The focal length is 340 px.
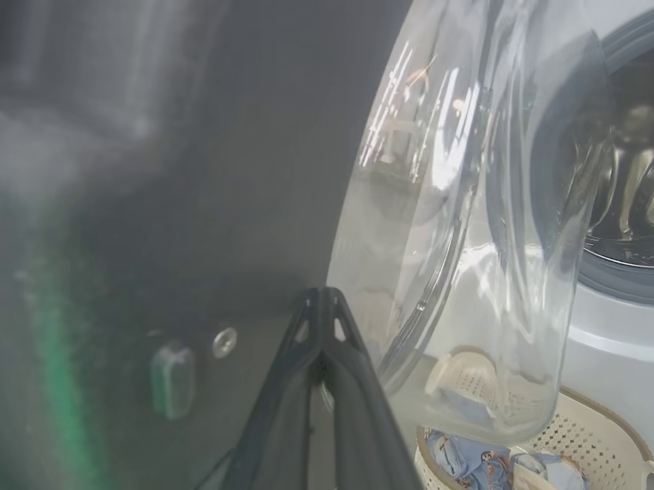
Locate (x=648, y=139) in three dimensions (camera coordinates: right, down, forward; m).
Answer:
(0.538, -0.176, 0.540)

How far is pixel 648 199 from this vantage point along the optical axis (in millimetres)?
581

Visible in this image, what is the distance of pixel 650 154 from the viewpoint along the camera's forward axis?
21.68 inches

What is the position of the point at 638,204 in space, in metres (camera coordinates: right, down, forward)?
(0.567, -0.073, 0.594)

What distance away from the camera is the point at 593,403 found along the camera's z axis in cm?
48.2

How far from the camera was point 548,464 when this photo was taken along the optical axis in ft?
1.522

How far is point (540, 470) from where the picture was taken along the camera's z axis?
45.9cm

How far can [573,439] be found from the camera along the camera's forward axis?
0.500 metres

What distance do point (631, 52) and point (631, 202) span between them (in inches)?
16.14

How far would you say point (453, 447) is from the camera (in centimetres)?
48.0

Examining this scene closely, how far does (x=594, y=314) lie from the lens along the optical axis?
45.0cm

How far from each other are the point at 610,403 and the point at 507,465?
0.174 metres

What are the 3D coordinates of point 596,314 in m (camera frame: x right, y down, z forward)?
(0.363, 0.094, 0.448)

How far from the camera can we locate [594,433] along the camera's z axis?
18.82 inches

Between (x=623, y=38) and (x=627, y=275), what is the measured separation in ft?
0.926
